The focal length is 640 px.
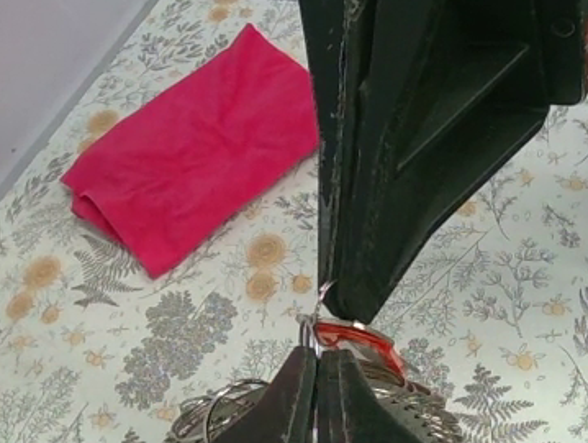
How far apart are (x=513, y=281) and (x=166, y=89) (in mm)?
468

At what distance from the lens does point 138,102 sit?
80.9 centimetres

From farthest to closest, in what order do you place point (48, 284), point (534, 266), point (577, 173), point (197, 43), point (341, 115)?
point (197, 43) > point (48, 284) > point (577, 173) > point (534, 266) > point (341, 115)

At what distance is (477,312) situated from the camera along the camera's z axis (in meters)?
0.538

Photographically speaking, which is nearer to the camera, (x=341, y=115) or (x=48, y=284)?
(x=341, y=115)

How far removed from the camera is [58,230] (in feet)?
2.303

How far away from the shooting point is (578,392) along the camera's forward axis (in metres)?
0.477

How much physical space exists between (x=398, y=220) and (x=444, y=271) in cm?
43.3

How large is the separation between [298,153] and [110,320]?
0.253m

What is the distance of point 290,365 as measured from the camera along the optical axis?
0.125 meters

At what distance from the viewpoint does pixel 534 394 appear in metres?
0.484

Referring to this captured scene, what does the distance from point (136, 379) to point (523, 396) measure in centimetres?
33.3

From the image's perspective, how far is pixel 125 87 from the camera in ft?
2.726

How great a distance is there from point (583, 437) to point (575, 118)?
1.104 feet

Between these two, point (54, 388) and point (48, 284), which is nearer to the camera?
point (54, 388)

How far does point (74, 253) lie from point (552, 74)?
595 mm

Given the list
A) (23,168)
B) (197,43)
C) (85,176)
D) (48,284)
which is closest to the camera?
(48,284)

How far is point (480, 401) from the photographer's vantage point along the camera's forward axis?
490 mm

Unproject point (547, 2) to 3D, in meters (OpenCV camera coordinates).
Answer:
(0.059, -0.051, 0.150)

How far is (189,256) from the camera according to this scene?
0.641m

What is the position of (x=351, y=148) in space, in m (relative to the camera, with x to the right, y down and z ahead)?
(0.013, -0.016, 0.145)

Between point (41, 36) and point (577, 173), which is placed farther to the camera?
point (41, 36)

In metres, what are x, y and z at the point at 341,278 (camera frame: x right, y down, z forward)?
(0.011, 0.013, 0.149)
